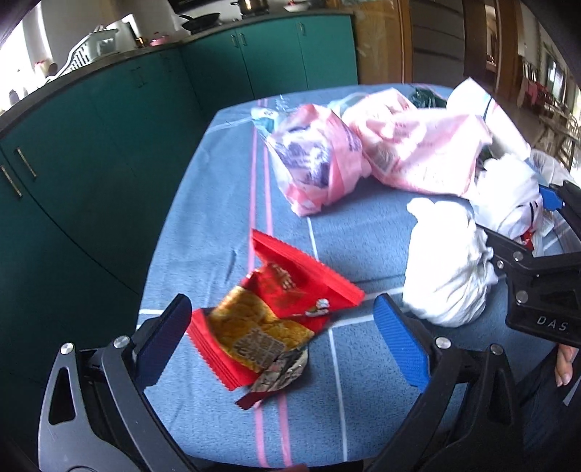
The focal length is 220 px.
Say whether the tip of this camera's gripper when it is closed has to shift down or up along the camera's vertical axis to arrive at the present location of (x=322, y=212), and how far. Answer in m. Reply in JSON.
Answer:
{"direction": "up", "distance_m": 0.051}

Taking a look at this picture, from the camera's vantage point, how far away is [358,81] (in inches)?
56.56

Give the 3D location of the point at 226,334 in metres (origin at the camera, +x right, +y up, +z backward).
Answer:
(-0.028, -0.050, -0.101)

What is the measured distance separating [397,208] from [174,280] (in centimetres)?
18.2

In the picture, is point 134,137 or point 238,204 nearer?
point 238,204

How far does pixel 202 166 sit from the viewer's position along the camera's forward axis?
0.834 feet

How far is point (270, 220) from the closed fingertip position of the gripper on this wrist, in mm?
64

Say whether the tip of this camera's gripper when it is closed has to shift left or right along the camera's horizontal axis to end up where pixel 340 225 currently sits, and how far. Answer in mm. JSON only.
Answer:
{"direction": "right", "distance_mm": 43}

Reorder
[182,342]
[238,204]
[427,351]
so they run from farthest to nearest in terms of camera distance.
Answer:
[238,204]
[182,342]
[427,351]

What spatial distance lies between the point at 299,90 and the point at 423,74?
1.06 meters

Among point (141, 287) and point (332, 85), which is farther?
point (332, 85)

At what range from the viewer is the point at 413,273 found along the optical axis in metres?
0.10

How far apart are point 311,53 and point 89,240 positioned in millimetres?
1727

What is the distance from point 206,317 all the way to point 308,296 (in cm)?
5.3

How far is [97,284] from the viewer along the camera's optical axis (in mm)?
440

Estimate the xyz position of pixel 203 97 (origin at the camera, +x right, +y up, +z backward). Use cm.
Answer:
(-59.9, 104.4, -141.2)

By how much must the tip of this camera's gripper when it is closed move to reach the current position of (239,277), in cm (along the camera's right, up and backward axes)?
(-2.8, 0.5, -1.7)

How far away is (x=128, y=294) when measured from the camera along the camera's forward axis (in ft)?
1.83

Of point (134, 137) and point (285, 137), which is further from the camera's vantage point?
point (134, 137)

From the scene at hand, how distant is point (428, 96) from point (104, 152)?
2.639 feet

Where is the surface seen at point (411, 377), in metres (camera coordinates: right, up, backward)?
(0.051, -0.057, -0.063)

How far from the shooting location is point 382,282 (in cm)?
12.7

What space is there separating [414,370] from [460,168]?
0.15m

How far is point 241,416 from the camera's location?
91mm

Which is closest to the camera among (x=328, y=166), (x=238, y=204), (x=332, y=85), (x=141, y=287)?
(x=328, y=166)

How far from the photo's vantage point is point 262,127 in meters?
0.18

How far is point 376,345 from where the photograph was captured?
0.10 meters
